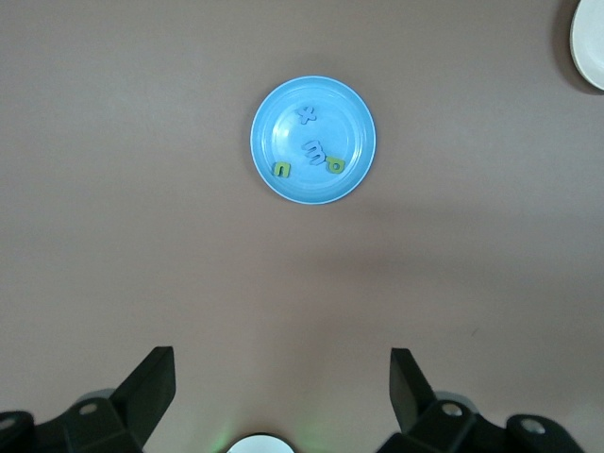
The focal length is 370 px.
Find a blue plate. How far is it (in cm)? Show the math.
Pixel: (313, 129)
Edge pixels: (312, 75), (312, 203)
Apparent span = 203 - 75 = 128 px
Actual span: about 19.9 cm
Distance = focal length * actual span / apparent span = 370 * 19.9 / 128 = 57.5 cm
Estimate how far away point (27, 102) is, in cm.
56.9
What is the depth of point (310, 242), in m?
0.641
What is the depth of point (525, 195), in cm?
64.5
